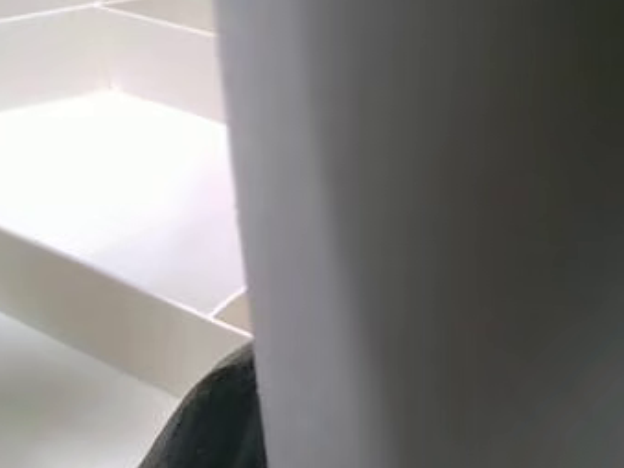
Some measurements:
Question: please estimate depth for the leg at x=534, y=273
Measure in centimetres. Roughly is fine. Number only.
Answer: 4

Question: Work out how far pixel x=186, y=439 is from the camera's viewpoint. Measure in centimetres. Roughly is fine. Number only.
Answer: 7

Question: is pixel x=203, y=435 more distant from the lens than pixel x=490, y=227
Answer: yes

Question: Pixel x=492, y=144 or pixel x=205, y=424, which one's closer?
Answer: pixel x=492, y=144

